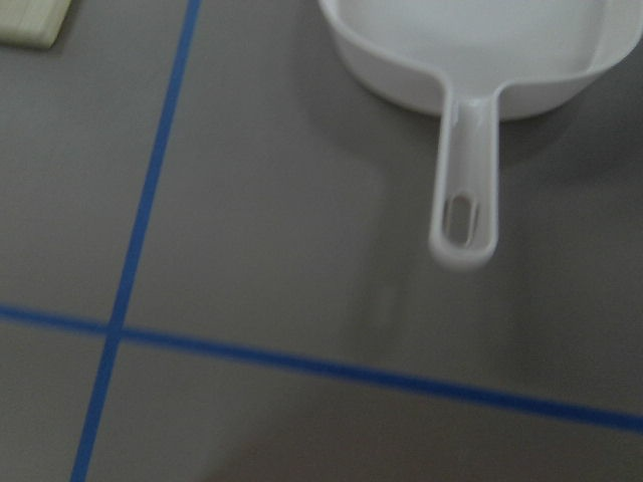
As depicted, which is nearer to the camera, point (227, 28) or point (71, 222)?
point (71, 222)

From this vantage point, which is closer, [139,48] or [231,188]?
[231,188]

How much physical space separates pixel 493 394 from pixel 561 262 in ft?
0.322

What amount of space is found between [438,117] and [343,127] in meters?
0.069

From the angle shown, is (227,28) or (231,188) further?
(227,28)

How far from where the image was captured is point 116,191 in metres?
0.343

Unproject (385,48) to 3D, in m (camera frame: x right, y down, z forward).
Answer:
(0.048, -0.148, 0.354)

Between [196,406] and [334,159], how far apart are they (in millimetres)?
193

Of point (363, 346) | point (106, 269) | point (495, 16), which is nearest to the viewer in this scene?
point (363, 346)

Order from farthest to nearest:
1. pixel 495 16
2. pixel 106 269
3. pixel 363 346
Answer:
pixel 495 16
pixel 106 269
pixel 363 346

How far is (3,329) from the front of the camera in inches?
12.82

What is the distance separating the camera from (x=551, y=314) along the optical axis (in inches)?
11.94

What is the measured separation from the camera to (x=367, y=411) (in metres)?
0.296

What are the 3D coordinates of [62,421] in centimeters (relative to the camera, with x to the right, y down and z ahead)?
(-17.2, 11.8, 30.9)

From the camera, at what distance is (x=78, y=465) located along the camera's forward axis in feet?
0.990

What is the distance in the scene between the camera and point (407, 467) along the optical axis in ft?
0.943

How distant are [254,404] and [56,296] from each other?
0.160m

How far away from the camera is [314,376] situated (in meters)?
0.303

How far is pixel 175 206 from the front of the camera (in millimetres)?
338

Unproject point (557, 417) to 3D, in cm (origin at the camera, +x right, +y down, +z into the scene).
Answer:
(14.5, 10.7, 28.8)

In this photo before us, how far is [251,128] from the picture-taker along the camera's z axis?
34.8cm

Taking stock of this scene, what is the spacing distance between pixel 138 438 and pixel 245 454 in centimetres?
7.2

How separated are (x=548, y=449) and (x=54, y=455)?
12.36 inches
